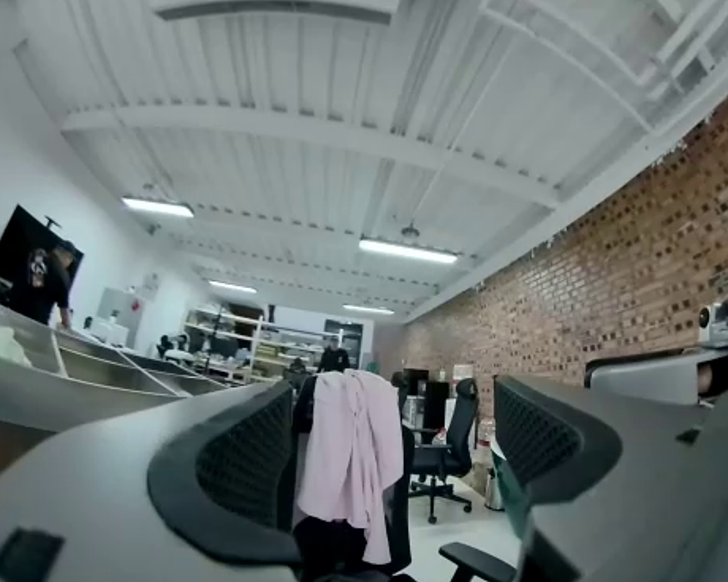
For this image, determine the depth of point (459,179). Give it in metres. about 2.00m
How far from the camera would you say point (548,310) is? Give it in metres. about 1.88m
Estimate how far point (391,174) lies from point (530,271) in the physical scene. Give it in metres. about 1.79m
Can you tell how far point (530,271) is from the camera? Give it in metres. about 2.17m
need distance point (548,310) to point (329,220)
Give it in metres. about 2.75m
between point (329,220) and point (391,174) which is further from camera point (329,220)
